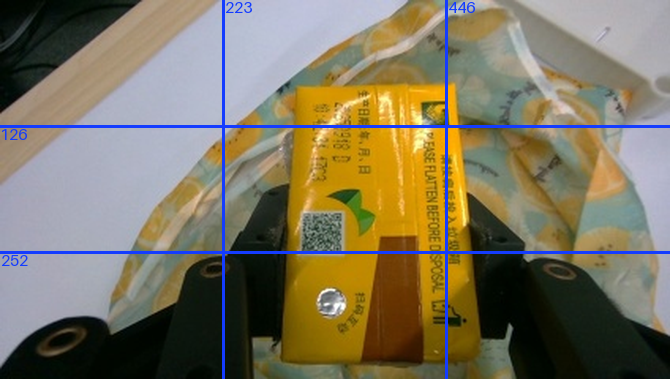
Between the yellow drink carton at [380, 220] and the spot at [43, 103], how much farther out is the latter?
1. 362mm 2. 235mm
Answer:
2
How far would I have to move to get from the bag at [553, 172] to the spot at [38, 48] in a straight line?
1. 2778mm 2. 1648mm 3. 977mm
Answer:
2
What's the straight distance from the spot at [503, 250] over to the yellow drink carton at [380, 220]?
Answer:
27mm
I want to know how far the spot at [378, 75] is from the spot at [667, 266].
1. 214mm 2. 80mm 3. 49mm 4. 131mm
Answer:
1
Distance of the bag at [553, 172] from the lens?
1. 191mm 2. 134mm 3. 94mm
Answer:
1
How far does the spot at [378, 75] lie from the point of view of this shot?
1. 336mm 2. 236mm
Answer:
2
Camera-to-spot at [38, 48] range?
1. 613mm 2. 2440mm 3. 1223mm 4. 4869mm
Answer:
3
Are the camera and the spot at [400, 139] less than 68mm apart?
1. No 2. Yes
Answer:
1
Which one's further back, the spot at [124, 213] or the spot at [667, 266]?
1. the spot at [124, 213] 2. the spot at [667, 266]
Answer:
1
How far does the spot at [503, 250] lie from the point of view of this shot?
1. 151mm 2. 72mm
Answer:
2
